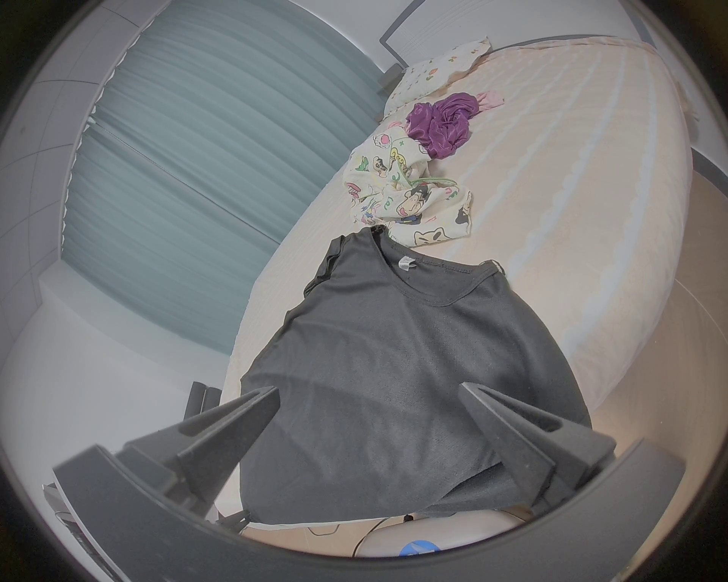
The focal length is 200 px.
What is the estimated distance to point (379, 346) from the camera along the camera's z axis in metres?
0.22

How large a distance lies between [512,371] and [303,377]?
285 millimetres

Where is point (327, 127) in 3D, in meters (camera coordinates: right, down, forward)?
(-0.289, -1.290, 1.253)

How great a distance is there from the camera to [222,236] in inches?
57.41

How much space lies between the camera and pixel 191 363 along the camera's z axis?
1691mm

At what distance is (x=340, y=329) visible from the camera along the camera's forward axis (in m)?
0.29

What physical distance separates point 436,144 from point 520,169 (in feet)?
0.62

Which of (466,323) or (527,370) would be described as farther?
(466,323)

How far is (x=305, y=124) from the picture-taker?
119.3 centimetres

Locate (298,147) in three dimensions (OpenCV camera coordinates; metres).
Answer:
(-0.511, -1.124, 1.275)

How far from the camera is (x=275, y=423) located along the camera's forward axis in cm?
29.2

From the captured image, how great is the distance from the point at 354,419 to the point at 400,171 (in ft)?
1.01

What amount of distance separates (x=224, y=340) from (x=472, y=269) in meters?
2.65

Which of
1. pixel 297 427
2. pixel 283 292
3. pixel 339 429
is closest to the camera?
pixel 339 429

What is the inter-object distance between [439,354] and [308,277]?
0.42m

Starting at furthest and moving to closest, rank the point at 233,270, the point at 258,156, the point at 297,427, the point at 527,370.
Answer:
the point at 233,270
the point at 258,156
the point at 297,427
the point at 527,370

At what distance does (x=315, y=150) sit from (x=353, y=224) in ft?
4.38

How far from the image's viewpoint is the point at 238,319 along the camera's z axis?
1948 millimetres

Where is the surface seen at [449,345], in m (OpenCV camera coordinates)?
(0.075, 0.047, 0.161)

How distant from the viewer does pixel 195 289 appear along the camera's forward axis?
1.60 meters

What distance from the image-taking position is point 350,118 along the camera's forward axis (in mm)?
1262

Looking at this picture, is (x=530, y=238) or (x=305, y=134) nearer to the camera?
(x=530, y=238)

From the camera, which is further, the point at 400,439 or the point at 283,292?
the point at 283,292
